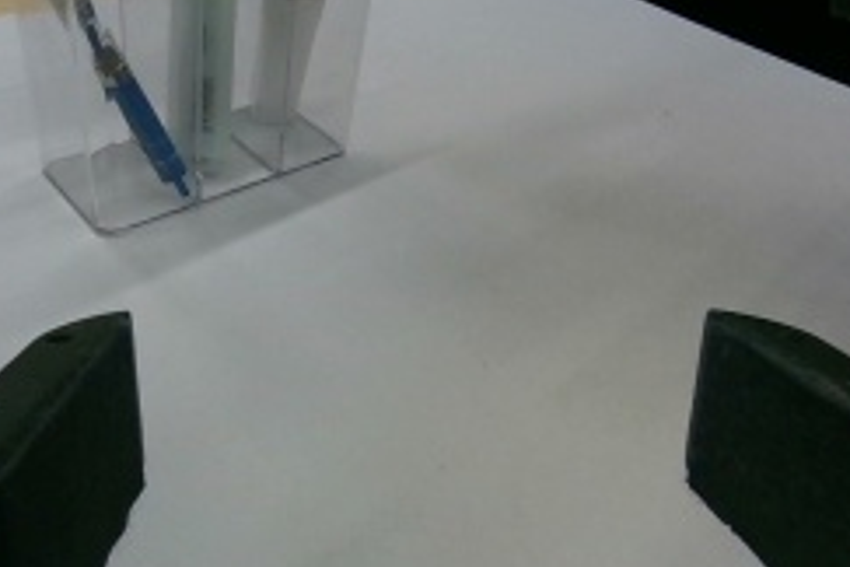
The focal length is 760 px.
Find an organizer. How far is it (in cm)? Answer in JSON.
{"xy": [127, 5], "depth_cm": 24.2}
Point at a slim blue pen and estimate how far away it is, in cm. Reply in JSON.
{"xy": [131, 113], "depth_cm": 26.8}
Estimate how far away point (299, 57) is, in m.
0.305
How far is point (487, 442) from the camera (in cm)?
24.7
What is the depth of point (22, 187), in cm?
31.3
